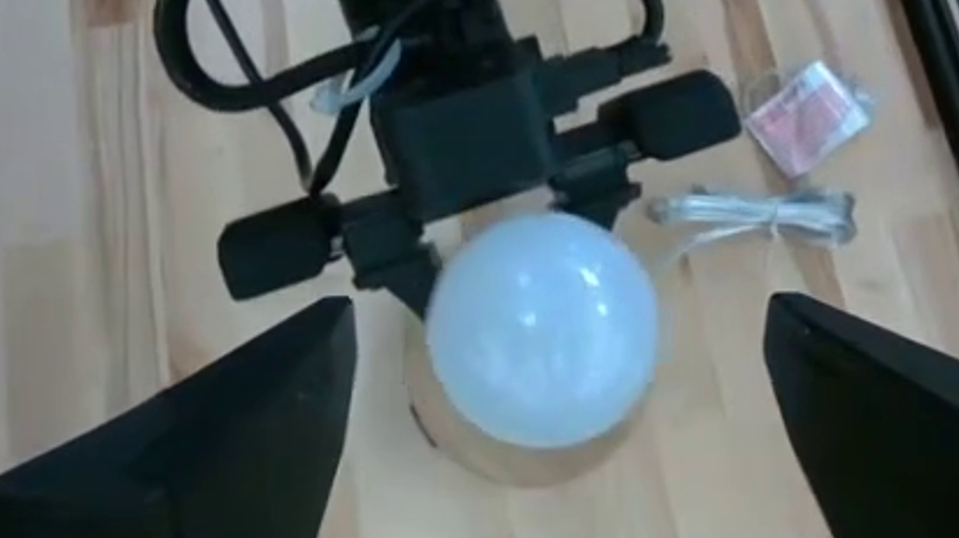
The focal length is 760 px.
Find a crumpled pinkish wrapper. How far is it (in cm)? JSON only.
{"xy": [811, 112], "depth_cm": 51.4}
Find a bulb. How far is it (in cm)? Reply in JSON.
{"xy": [541, 334], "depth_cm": 19.4}
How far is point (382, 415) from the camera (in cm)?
45.6
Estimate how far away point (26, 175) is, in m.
0.48
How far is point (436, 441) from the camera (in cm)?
44.8
